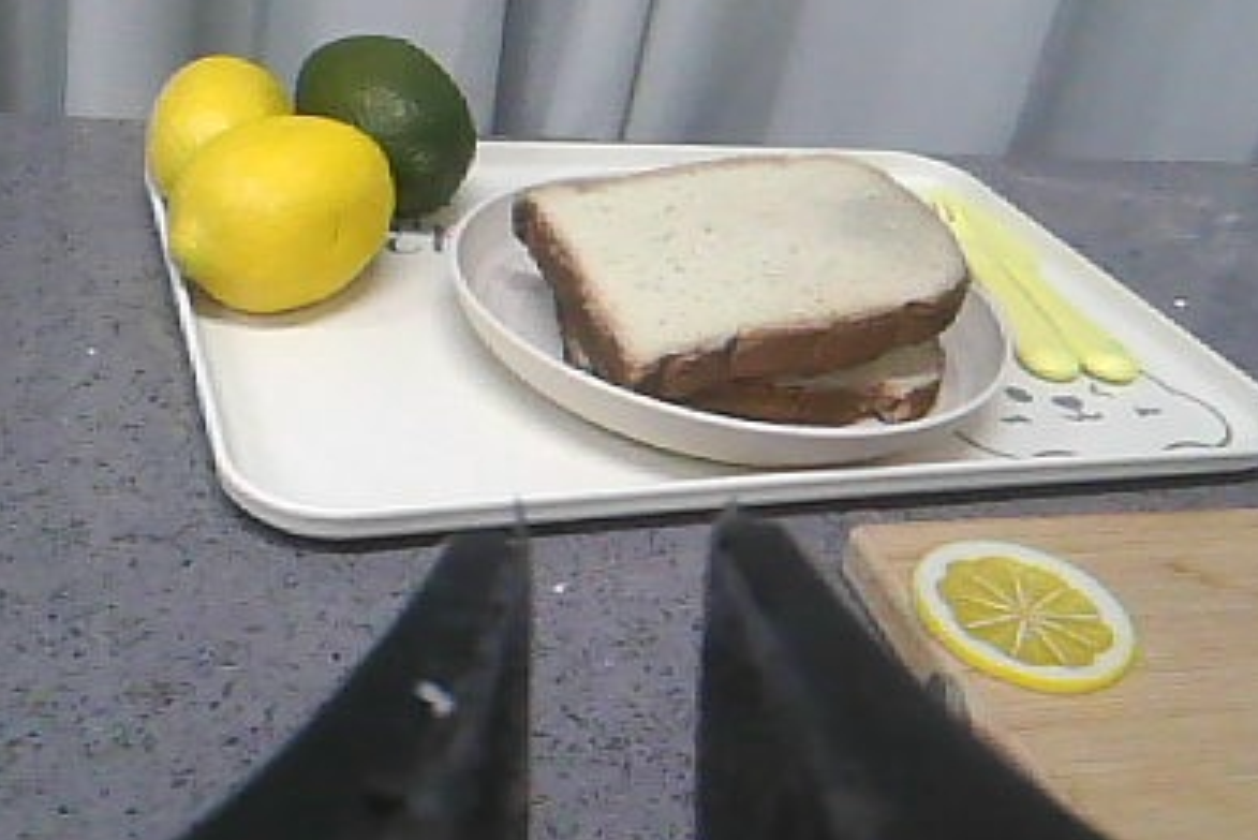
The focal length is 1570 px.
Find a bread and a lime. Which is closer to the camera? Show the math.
Bread: at (706, 275), depth ≈ 51.2 cm
Lime: at (384, 88), depth ≈ 59.4 cm
Compare the depths: 51.2 < 59.4
Answer: bread
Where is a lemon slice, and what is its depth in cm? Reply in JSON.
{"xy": [1018, 613], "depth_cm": 42.0}
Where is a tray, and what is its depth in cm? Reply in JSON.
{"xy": [361, 413], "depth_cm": 48.9}
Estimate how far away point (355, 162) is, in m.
0.532
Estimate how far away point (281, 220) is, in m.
0.508
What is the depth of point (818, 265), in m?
0.523
